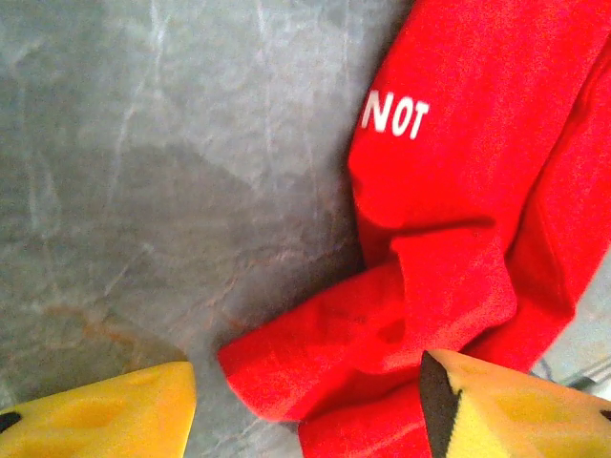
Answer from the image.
How much is the distance from the red t-shirt at column 449, row 191 to the spot at pixel column 308, row 376? Use meters.
Roughly 0.068 m
Is the red t-shirt at column 449, row 191 in excess of 0.17 m from the lens?
No
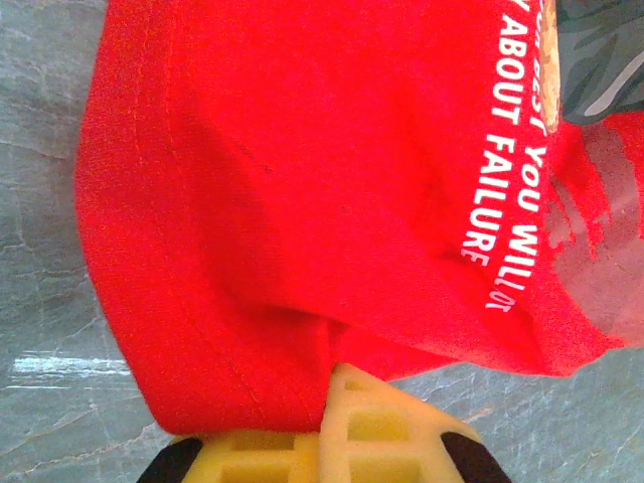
How much is the distance from the spot at pixel column 96, row 410 to the white lettering at column 508, row 181? Use meters.
Roughly 0.152 m
Is the white lettering at column 508, row 181 in excess of 0.074 m from the lens?
Yes
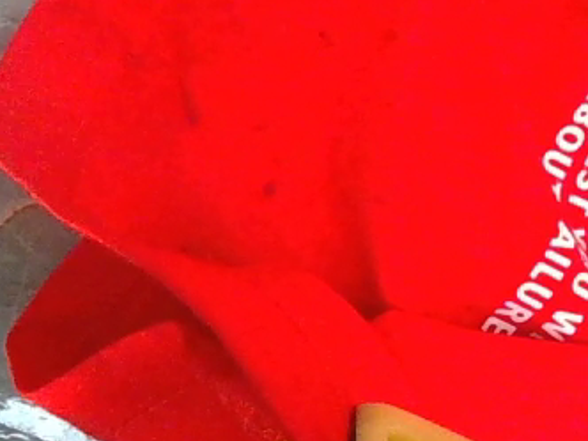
How much is the distance from the red cloth at column 365, row 82 to the spot at pixel column 406, row 372? Use meters.
Roughly 0.062 m
Is the spot at pixel column 351, row 34 in excess of 0.2 m from the lens?
No
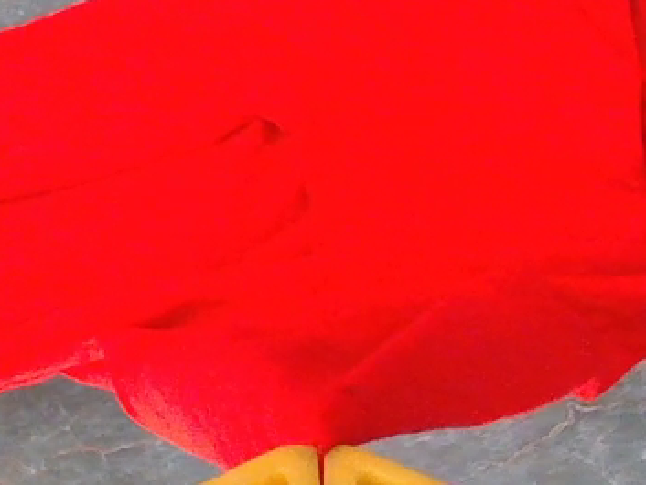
How much is the distance from the spot at pixel column 527, row 81 to the spot at pixel column 233, row 86? Use meters.
Roughly 0.152 m
Is the t-shirt at column 335, row 182 in excess of 0.6 m from the lens?
No
